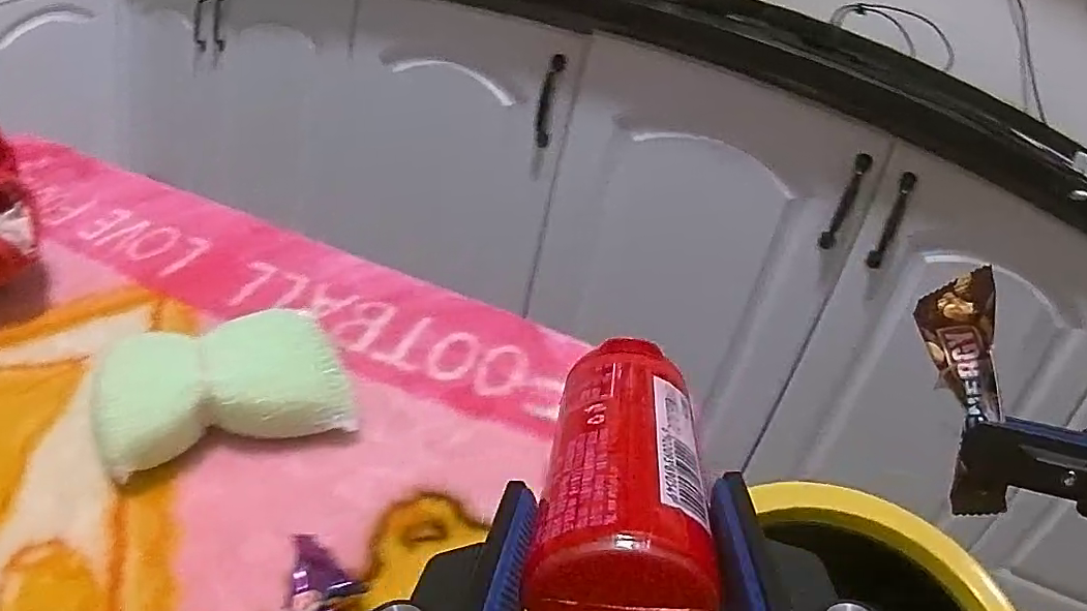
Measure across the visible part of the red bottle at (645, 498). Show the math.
Physical size ~ 3.1 cm
Endpoints: (540, 498), (708, 498)
Apparent size = 708 - 540 = 168 px
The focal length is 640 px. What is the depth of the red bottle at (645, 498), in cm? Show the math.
Depth = focal length * physical size / apparent size = 640 * 3.1 / 168 = 11.8 cm
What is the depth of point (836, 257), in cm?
74.5
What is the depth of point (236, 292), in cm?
35.0
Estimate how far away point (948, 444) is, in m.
0.798
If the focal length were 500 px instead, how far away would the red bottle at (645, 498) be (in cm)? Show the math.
Depth = focal length * physical size / apparent size = 500 * 3.1 / 168 = 9.2 cm
